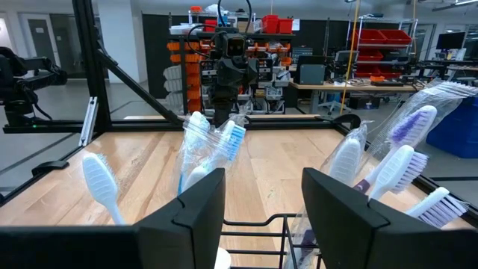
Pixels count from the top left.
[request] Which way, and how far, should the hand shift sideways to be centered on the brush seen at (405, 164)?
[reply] Roughly 0.09 m right.
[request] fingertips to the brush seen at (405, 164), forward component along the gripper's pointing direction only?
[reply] Looks like 0.03 m.
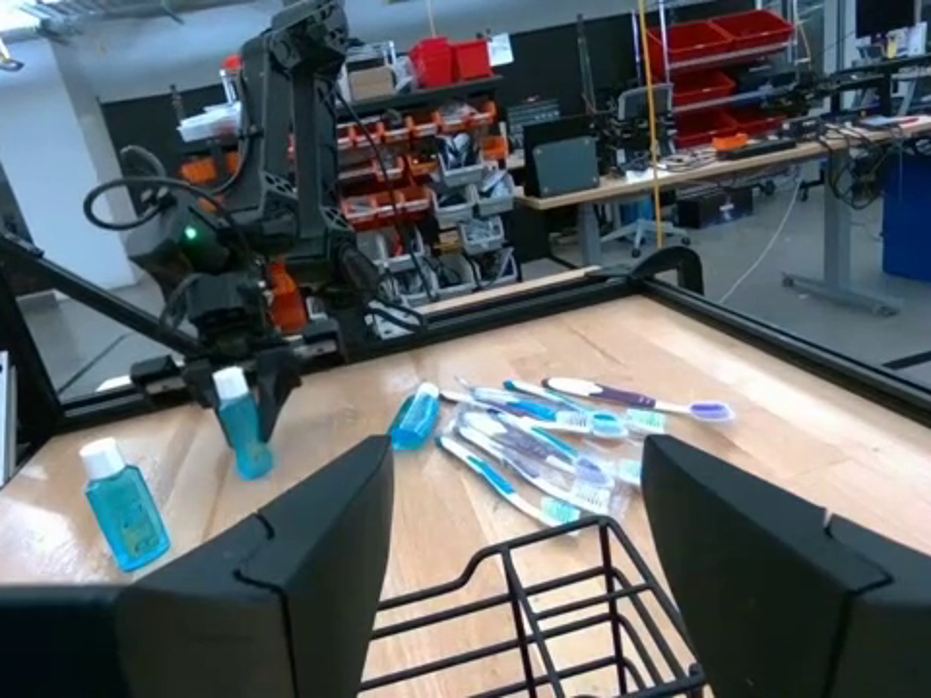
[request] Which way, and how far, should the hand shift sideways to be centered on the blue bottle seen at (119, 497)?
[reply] Roughly 0.24 m left.
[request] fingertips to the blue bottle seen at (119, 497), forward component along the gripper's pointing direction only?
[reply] Looks like 0.26 m.
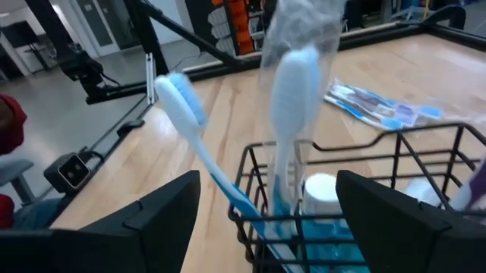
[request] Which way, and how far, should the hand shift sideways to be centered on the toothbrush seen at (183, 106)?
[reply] Roughly 0.04 m left.
